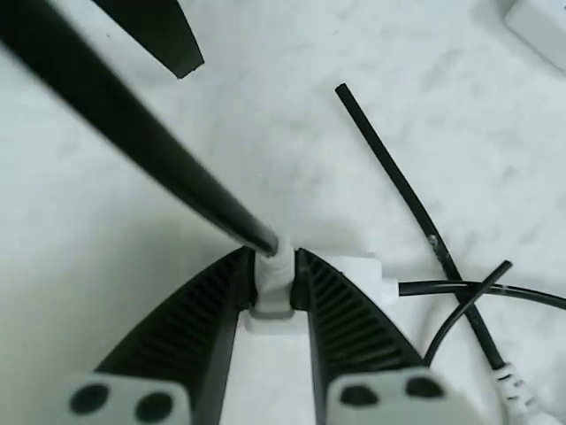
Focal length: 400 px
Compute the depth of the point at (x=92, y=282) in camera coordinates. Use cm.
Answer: About 14.4cm from the camera.
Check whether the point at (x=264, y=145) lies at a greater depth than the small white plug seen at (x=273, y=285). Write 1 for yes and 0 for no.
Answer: 1
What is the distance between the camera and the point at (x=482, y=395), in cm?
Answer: 15.1cm or so.
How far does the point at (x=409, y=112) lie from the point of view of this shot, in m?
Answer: The point at (x=409, y=112) sits about 0.164m away.
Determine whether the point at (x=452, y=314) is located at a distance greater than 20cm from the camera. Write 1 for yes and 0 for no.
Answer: 0
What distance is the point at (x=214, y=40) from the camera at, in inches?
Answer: 6.3in or so.
